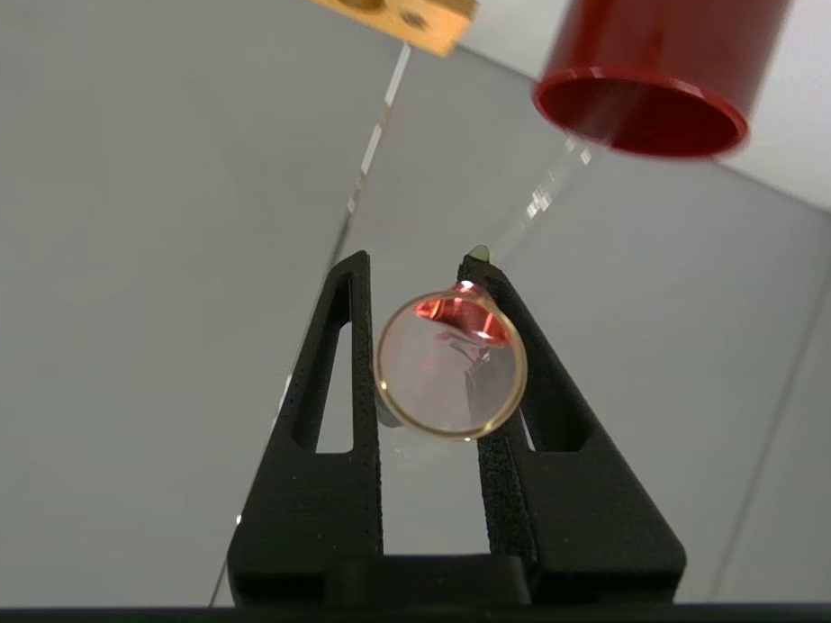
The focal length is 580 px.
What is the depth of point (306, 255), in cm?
42.5
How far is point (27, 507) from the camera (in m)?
0.42
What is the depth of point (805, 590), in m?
0.54
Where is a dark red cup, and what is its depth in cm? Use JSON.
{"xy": [661, 102], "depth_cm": 25.6}
